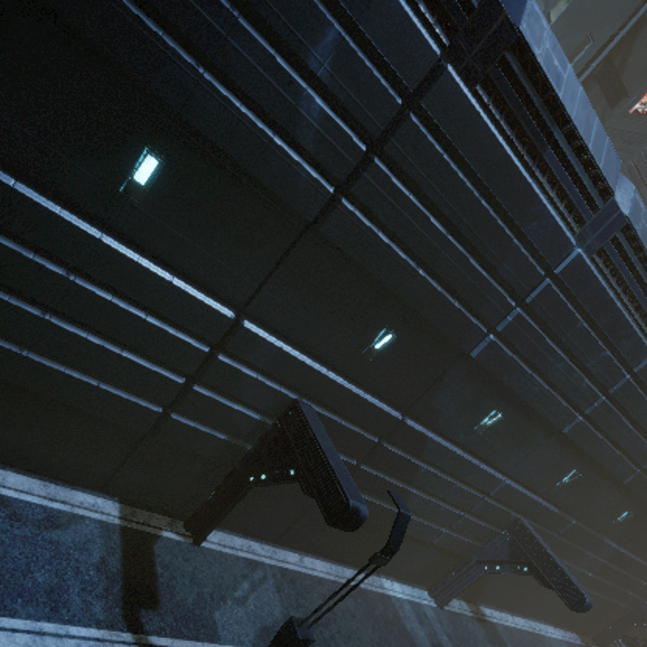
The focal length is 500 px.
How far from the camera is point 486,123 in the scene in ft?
34.7

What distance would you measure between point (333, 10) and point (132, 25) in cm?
320

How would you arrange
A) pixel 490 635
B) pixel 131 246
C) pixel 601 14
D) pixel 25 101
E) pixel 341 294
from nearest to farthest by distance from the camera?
pixel 25 101, pixel 131 246, pixel 341 294, pixel 490 635, pixel 601 14

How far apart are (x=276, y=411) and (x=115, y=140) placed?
6.80 m

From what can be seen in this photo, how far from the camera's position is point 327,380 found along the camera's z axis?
12.3 meters

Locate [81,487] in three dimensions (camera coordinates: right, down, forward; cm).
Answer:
(-602, 408, 1141)

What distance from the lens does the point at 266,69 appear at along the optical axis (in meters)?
8.64

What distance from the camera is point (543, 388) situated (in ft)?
50.8

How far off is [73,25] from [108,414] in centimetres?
703

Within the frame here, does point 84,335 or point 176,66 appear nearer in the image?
point 176,66

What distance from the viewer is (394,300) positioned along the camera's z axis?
39.8 ft

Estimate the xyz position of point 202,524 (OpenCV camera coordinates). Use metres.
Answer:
(-3.28, 5.49, 12.65)

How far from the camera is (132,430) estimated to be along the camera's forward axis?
11.2 metres

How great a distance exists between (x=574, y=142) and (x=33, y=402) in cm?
1309

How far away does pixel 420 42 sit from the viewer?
9.40m

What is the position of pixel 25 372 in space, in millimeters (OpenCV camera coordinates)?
(-5955, 992, 9370)

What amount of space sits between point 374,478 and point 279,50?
36.7ft

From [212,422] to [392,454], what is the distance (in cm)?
579

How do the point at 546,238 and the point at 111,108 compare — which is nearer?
the point at 111,108

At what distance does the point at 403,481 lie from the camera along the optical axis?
622 inches

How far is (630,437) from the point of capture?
18762mm

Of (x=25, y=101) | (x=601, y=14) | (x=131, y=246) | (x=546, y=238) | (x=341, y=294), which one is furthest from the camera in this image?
(x=601, y=14)

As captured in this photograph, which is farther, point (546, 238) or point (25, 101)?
point (546, 238)
